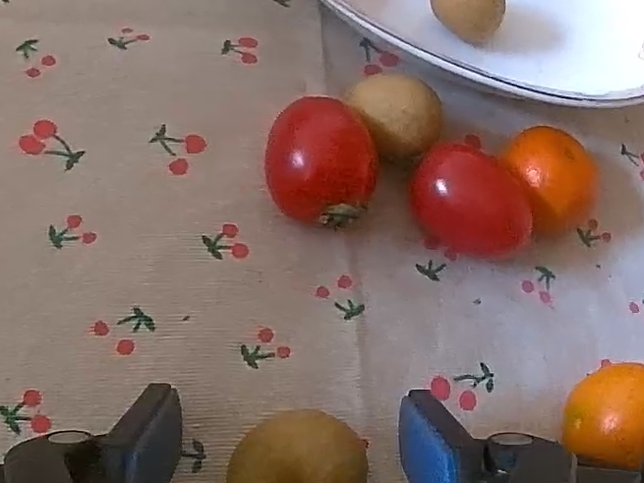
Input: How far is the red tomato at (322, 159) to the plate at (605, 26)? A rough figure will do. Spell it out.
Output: Fifteen centimetres
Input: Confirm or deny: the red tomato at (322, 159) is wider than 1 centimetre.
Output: Yes
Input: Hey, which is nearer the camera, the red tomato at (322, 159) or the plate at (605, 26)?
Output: The red tomato
